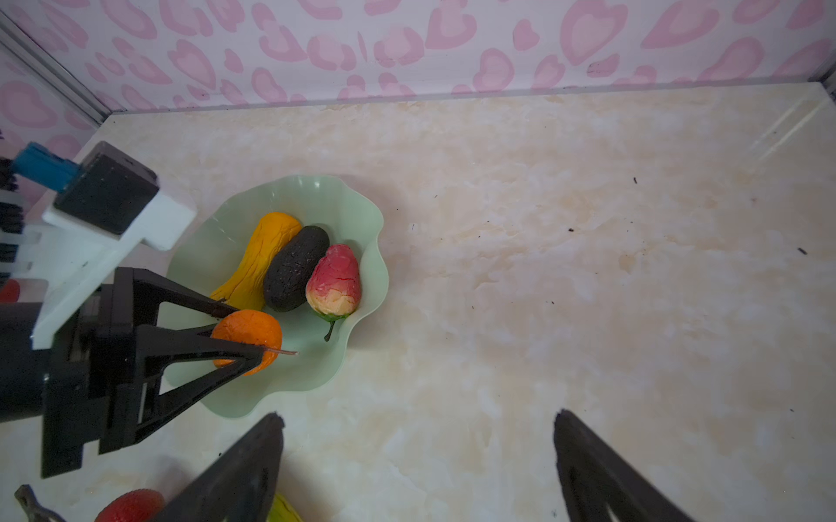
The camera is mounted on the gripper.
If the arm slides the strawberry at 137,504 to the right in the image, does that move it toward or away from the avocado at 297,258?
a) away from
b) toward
b
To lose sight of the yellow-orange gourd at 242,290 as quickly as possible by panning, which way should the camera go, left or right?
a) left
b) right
b
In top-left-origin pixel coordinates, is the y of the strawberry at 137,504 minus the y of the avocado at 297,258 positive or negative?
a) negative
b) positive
b
